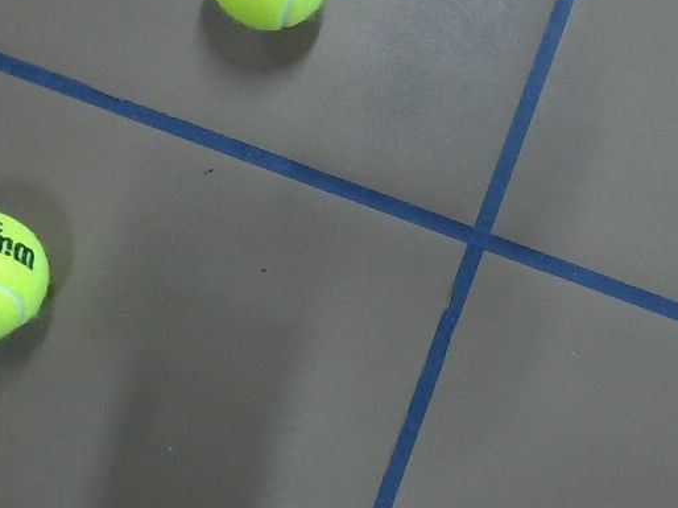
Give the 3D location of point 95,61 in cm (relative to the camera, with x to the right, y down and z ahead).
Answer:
(-14.1, -11.2, 35.3)

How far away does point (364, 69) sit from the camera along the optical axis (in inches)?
13.85

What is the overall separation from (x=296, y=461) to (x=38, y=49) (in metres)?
0.279

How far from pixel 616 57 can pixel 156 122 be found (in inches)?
10.69

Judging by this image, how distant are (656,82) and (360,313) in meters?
0.220

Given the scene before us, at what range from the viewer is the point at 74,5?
354 mm

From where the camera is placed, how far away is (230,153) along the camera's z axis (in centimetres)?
35.2

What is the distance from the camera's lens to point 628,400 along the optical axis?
0.348m

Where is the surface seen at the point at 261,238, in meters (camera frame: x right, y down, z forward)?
(-0.044, -0.009, 0.351)

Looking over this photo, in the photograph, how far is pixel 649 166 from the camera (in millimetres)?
350

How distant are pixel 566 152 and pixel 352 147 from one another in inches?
4.90

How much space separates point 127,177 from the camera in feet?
1.155

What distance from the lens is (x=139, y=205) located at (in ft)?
1.153

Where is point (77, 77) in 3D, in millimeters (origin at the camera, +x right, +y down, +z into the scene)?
(-152, -103, 353)

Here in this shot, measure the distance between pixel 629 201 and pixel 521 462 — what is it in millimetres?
162

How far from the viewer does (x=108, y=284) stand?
1.151 ft

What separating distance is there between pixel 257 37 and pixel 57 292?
0.186 meters

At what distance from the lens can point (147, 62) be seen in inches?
13.90
